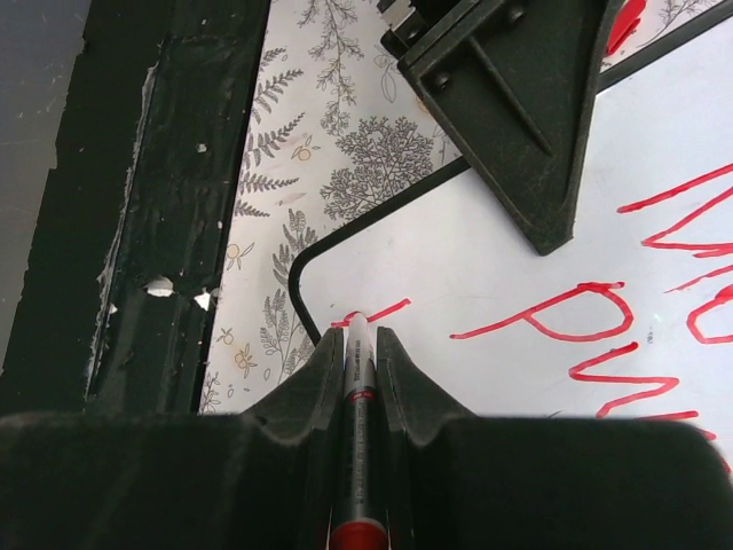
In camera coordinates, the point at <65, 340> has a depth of 26.6cm.
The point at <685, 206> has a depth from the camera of 15.1cm.
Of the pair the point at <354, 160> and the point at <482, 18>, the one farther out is the point at <354, 160>.
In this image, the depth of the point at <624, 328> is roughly 16.4cm.
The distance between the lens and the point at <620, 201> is 15.7cm.
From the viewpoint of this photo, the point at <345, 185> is 27.2cm away.
